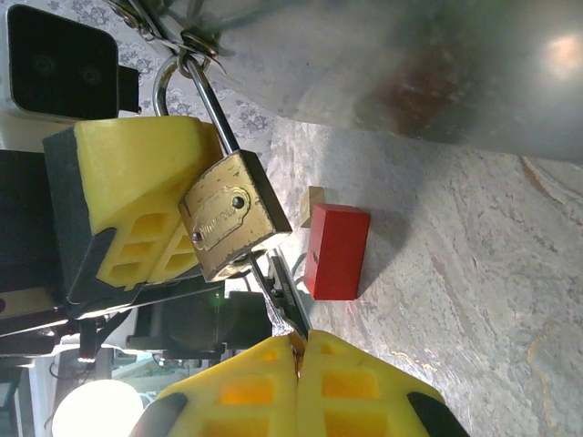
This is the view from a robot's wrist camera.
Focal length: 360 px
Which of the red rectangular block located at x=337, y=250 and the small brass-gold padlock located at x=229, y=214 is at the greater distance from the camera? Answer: Looks like the red rectangular block.
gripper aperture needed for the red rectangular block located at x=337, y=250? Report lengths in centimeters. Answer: That'd be about 3.6 centimeters.
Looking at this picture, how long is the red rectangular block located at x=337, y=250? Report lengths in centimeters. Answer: 6.1 centimeters, roughly.
